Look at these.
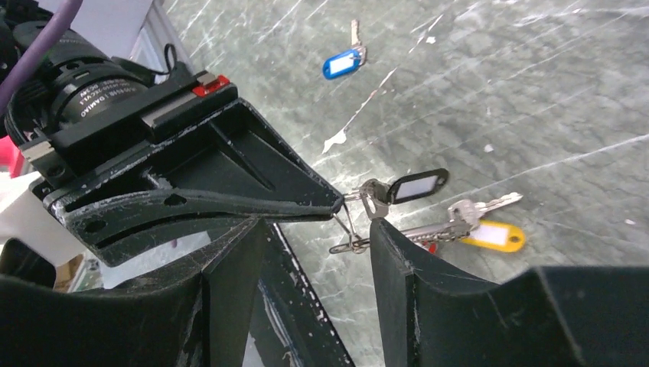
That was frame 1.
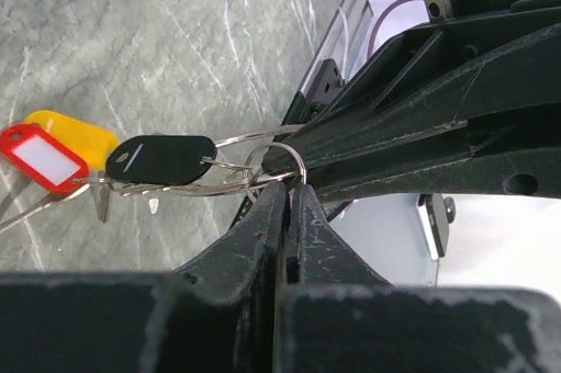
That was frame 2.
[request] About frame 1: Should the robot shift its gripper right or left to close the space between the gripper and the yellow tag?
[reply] Right.
